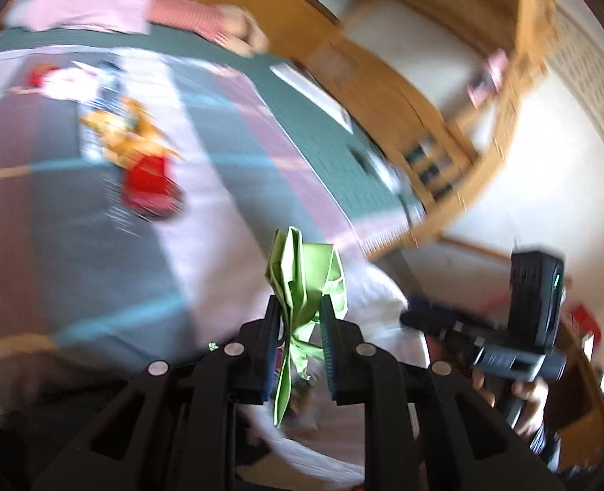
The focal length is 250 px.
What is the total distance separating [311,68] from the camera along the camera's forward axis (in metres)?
1.546

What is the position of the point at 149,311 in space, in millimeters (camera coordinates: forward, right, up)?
(201, -146, -64)

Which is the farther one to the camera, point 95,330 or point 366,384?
point 95,330

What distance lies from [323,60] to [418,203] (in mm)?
1264

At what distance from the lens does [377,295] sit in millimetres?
352

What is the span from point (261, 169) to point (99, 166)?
0.289m

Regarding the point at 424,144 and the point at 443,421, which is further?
the point at 424,144

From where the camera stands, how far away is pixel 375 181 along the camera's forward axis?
909mm

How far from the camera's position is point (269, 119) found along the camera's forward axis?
0.604 m

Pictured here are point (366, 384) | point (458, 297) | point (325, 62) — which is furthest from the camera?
point (325, 62)

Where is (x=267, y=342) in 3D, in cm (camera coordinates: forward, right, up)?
(8.4, -1.2, -3.5)

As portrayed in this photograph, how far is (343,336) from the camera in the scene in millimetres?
89

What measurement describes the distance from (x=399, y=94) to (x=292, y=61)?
2.802ft

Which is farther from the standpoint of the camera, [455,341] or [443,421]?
[455,341]

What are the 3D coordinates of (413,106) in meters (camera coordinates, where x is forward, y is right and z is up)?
(1.166, 0.645, 0.791)

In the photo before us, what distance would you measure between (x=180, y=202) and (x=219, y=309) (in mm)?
146

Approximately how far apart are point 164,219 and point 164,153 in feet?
0.273

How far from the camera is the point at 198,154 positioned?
357 millimetres

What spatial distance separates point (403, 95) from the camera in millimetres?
1182

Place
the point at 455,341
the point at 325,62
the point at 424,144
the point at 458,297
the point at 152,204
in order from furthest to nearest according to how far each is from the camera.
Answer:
the point at 325,62, the point at 458,297, the point at 424,144, the point at 152,204, the point at 455,341

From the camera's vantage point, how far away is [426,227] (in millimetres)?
865

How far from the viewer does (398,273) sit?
1.384 metres

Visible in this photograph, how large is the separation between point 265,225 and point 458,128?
4.135 feet
